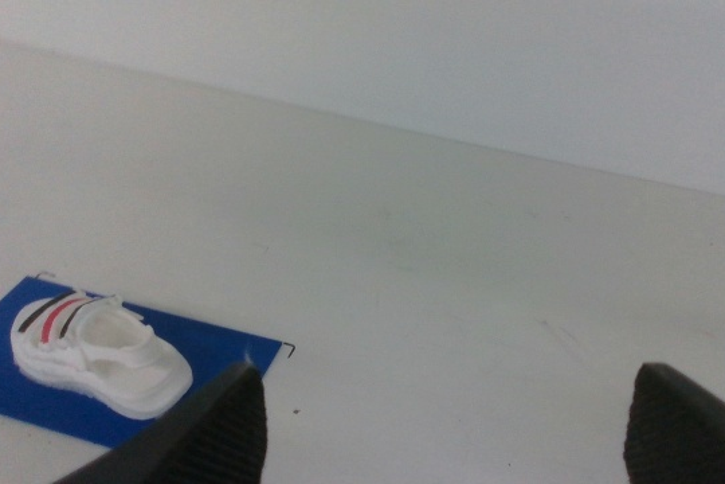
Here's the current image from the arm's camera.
Could you figure out which of the mat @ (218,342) and the shoe is farther away?
The mat sits farther back.

Sanity check: how long is the shoe really in cm?
11.8 centimetres, roughly.

the shoe, width
Use cm.
5.7 centimetres or so.

